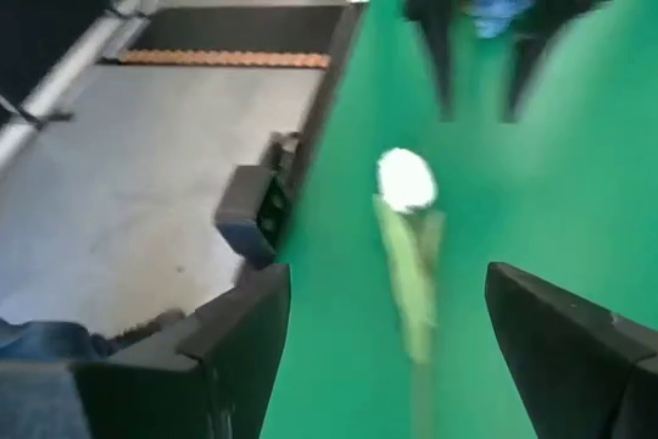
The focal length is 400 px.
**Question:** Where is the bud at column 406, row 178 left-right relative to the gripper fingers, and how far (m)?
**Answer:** 0.03 m right.

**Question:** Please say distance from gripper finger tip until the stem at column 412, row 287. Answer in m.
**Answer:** Approximately 0.15 m.

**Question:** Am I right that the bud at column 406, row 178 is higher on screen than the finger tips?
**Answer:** Yes.

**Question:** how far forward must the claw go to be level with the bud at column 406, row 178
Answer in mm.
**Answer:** Approximately 170 mm.

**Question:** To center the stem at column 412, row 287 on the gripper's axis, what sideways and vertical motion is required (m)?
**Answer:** 0.03 m right, 0.07 m down.

